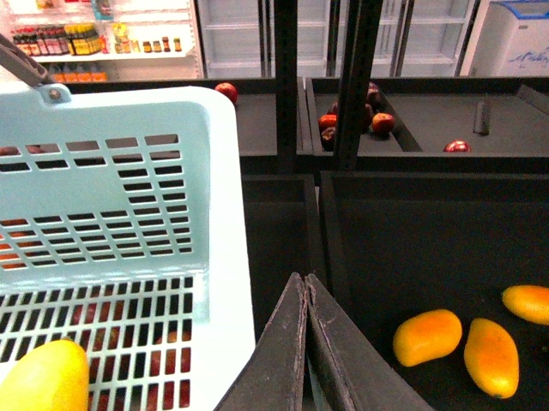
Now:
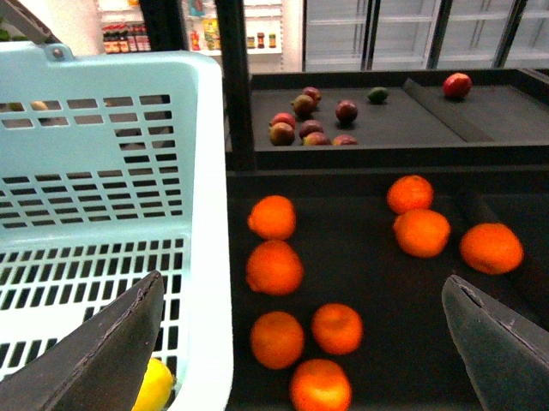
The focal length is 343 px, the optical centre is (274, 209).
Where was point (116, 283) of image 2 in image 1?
[122, 330]
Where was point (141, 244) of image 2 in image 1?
[148, 284]
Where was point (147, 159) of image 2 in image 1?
[153, 199]
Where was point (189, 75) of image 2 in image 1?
[199, 115]
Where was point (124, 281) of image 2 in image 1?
[131, 327]
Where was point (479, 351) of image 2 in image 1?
on the gripper
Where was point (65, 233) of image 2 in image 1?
[67, 273]
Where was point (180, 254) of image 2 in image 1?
[190, 295]
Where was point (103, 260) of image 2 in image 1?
[108, 303]
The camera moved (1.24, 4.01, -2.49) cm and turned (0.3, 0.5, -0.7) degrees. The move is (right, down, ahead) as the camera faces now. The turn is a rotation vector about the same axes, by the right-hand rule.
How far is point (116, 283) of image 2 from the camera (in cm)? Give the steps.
Same point in image 1: (122, 330)
Lens distortion: small
Corrected for the turn = (122, 330) rotated by (-0.3, -0.5, 0.7) degrees = (117, 331)
Parallax in y = 331 − 283 = 48 px
Pixels from centre = 331 − 209 = 122 px
Depth = (focal length × move down − pixels from centre × move ahead) / parallax = (343 × 4.01 − 122 × (-2.49)) / 48 = (1375.43 − (-303.78)) / 48 = 1679.21 / 48 = 35.0 cm
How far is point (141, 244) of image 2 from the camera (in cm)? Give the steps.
Same point in image 1: (148, 284)
Lens distortion: small
Corrected for the turn = (148, 284) rotated by (-0.3, -0.5, 0.7) degrees = (144, 285)
Parallax in y = 285 − 244 = 41 px
Pixels from centre = 285 − 209 = 76 px
Depth = (focal length × move down − pixels from centre × move ahead) / parallax = (343 × 4.01 − 76 × (-2.49)) / 41 = (1375.43 − (-189.24)) / 41 = 1564.67 / 41 = 38.2 cm
